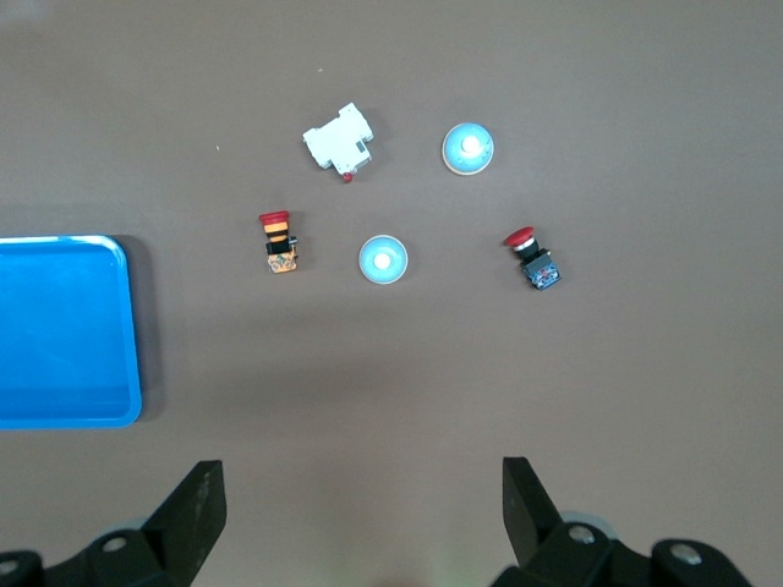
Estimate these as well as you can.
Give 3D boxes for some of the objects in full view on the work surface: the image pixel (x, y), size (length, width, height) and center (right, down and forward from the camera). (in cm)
1. blue round disc: [467, 148]; [6.0, 5.9, 4.2]; [9.4, -17.9, 58.7] cm
2. toy figure: [538, 268]; [8.1, 3.9, 3.1]; [18.0, -4.5, 60.7] cm

